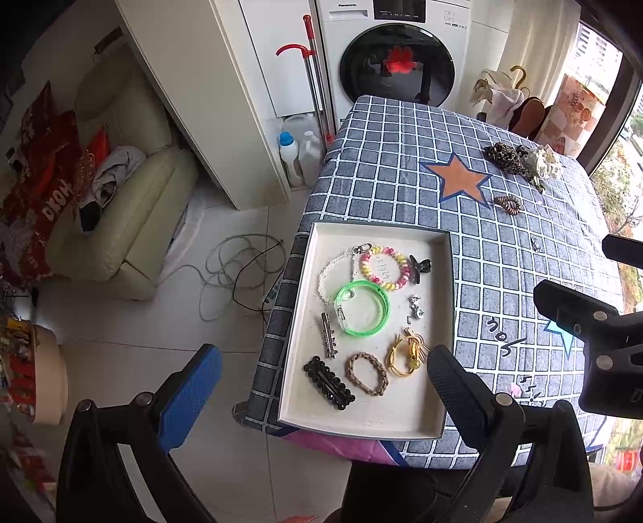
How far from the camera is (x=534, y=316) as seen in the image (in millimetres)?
298

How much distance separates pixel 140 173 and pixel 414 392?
1056 millimetres

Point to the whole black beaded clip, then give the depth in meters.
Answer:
[328, 382], 0.308 meters

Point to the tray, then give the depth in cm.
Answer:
[448, 322], 30.2 cm

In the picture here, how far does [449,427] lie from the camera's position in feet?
0.869

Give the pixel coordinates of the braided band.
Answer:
[365, 374]

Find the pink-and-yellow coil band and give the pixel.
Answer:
[388, 267]

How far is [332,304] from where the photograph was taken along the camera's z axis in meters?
0.352

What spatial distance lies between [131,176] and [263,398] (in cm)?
92.5

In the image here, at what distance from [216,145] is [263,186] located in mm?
303

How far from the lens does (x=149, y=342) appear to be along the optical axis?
3.161 ft

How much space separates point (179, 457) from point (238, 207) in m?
1.245

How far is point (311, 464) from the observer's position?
0.717 metres

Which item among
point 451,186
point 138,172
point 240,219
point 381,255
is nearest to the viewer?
point 381,255

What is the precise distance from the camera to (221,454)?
756mm

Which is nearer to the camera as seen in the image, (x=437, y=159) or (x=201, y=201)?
(x=437, y=159)

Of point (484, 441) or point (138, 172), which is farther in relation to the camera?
point (138, 172)

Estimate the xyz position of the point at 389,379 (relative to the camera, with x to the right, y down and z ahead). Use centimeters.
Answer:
(8.7, 13.9, 30.2)

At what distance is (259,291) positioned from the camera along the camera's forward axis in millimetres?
992

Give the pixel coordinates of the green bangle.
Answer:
(362, 307)

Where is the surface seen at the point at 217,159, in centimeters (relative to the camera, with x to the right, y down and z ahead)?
(-42.4, -45.9, 84.2)

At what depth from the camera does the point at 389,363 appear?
0.308m
